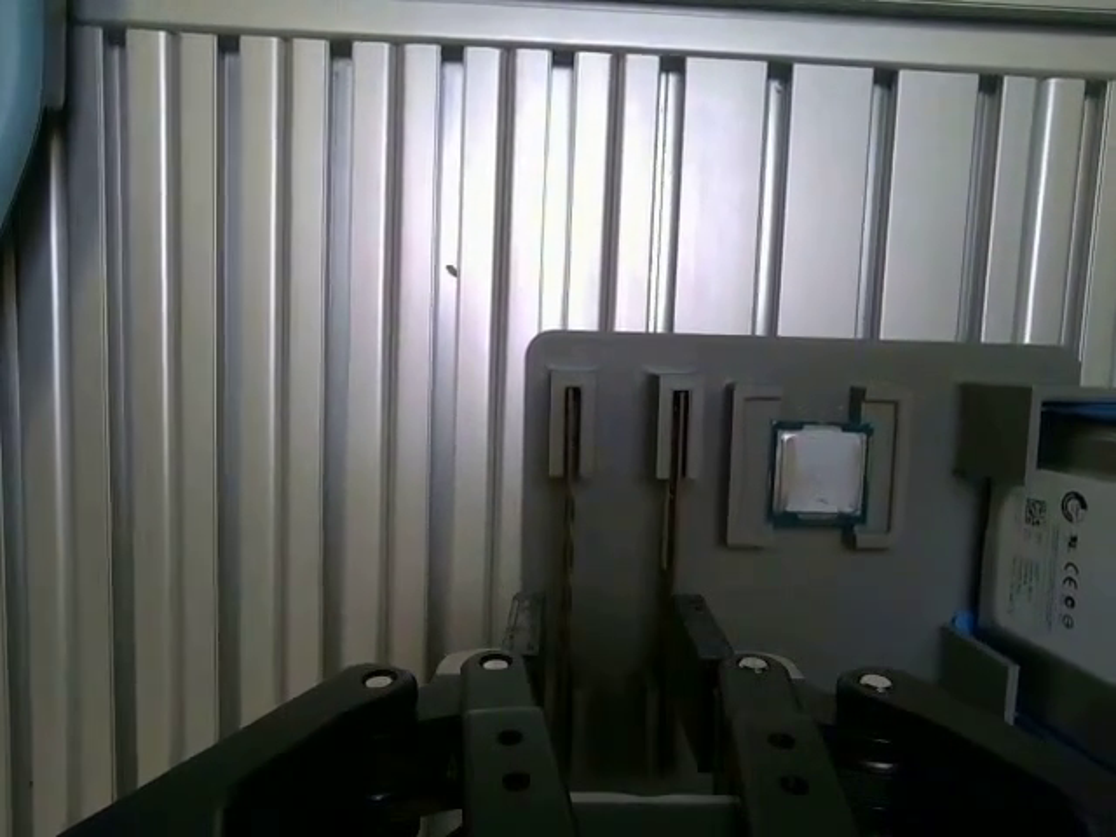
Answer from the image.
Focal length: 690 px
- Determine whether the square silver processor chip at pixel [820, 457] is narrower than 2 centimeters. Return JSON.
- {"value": false}
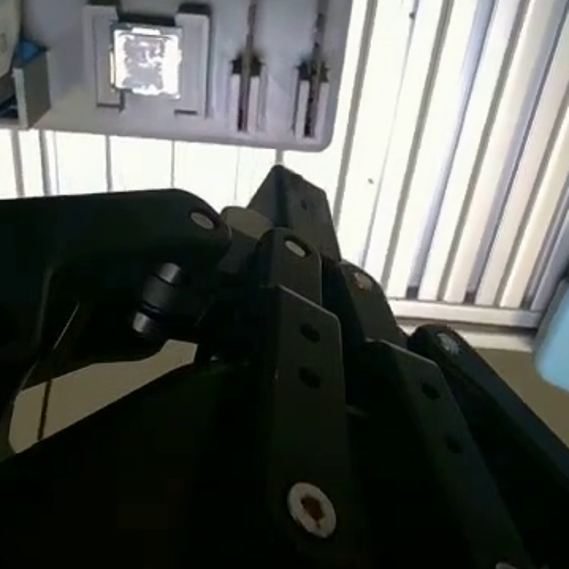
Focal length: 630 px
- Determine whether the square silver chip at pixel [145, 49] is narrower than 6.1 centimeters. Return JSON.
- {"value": true}
